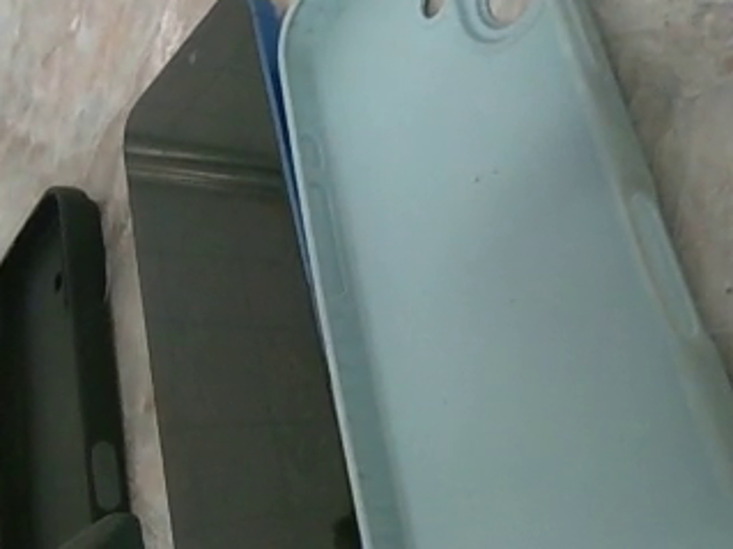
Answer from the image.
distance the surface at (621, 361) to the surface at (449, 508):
45 millimetres.
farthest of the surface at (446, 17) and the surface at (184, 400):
The surface at (184, 400).
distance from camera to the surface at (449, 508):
162 millimetres.
